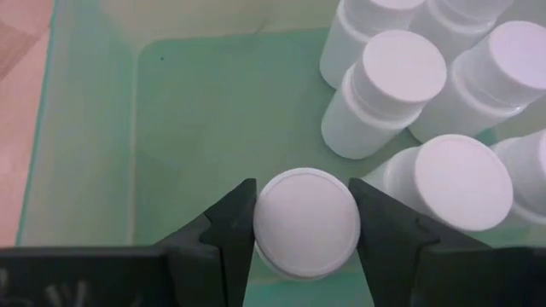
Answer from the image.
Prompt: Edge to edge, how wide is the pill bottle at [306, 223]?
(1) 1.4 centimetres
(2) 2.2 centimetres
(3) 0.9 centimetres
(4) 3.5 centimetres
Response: 4

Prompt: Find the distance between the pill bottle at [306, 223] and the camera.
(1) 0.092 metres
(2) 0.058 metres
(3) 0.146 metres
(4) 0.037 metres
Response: 1

